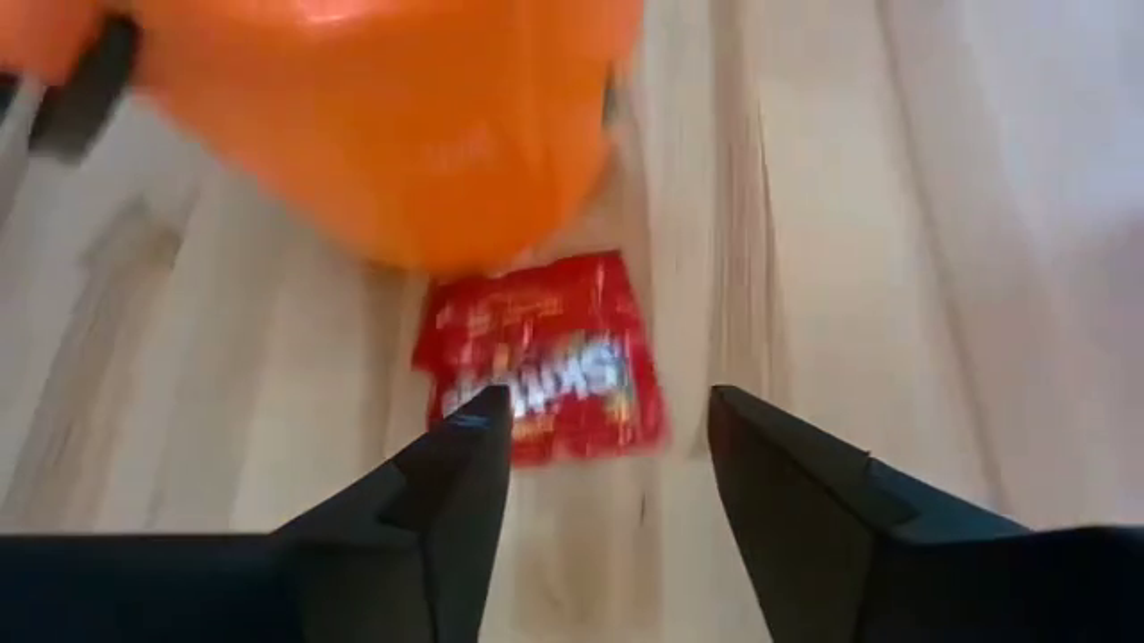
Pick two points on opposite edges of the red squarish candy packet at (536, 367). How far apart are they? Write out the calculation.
Actual size ≈ 6.8 cm
Opposite edges: (434, 388), (648, 346)
Apparent size = sqrt((648 - 434)^2 + (388 - 346)^2) = 218 px
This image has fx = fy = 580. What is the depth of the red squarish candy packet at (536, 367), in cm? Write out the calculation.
Depth = focal length * actual size / apparent size = 580 * 6.8 / 218 = 18.1 cm
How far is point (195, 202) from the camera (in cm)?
21.6
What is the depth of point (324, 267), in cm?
20.3
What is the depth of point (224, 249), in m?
0.21
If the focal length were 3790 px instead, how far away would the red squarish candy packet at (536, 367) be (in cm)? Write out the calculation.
Depth = focal length * actual size / apparent size = 3790 * 6.8 / 218 = 118.2 cm
